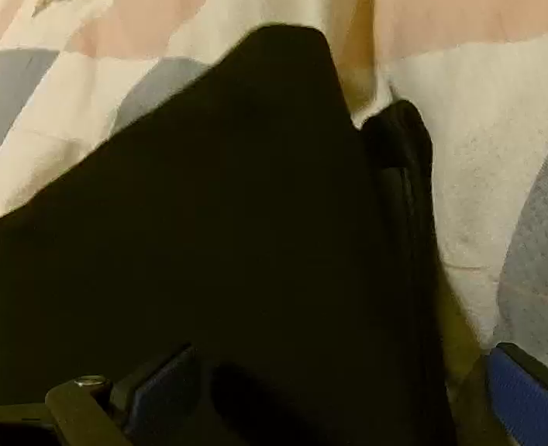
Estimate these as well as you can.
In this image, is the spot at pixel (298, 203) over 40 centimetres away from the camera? No
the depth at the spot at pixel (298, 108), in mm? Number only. 170
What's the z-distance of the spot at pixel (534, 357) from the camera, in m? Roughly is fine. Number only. 0.11
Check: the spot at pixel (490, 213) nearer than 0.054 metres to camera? No
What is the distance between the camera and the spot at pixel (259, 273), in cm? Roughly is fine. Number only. 17
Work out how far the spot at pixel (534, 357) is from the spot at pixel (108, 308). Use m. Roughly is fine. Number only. 0.14
